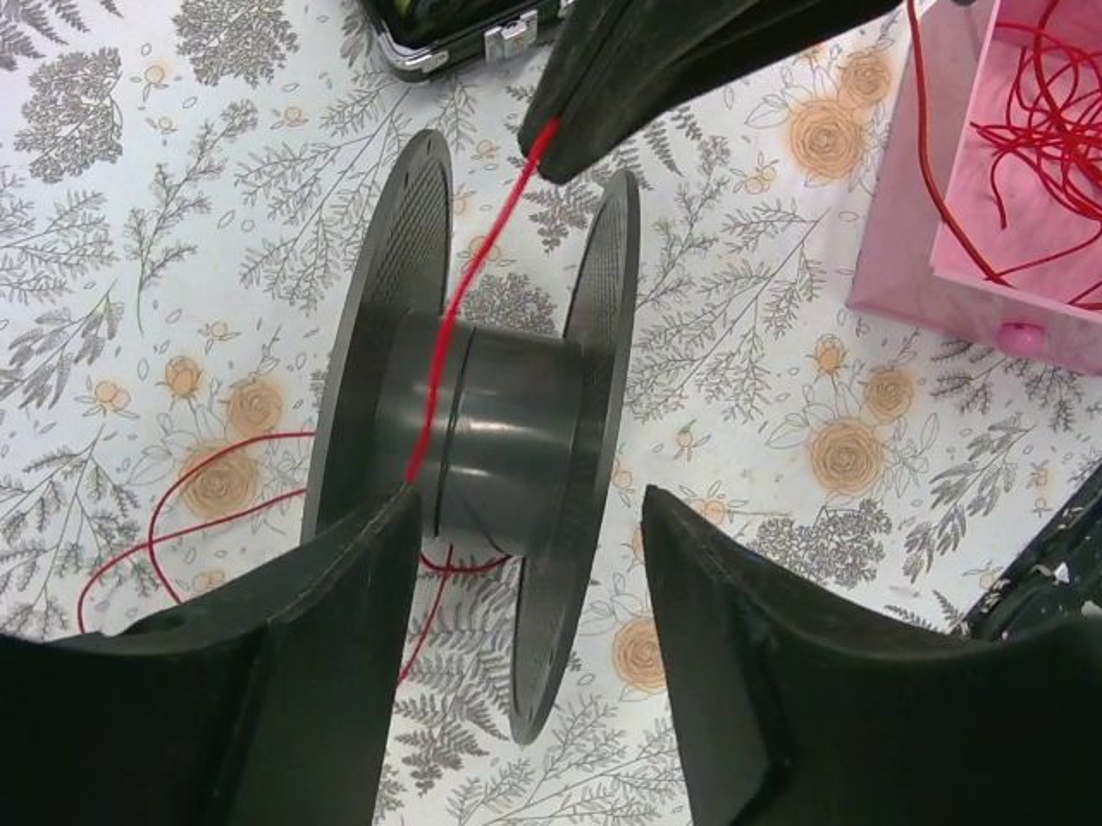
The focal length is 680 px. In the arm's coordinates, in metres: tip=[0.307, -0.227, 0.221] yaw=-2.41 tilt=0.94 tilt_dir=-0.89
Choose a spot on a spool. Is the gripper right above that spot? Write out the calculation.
Spool: at (519, 465)
Going straight down, the gripper lands at: (518, 489)
Error right in the image ≈ 0.000 m
Error up in the image ≈ 0.008 m
Image right, in the arm's axes = (cos(yaw), sin(yaw)) = (cos(-2.41), sin(-2.41)) = (-0.744, -0.668)
Image up, in the arm's axes = (-sin(yaw), cos(yaw)) = (0.668, -0.744)
Move = error right × image right + error up × image up = 0.000 × (-0.744, -0.668) + 0.008 × (0.668, -0.744) = (0.005, -0.006) m
New position = tip + move = (0.307, -0.227) + (0.005, -0.006) = (0.312, -0.233) m
Distance to move = √(0.005² + (-0.006)²) = 0.008 m
Lined up (within 0.02 m)? 0.008 < 0.02, so yes
